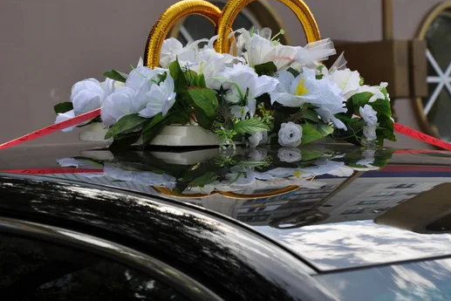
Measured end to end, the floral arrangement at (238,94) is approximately 0.61 metres.
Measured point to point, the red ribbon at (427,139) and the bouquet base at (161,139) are 0.59 metres apart.
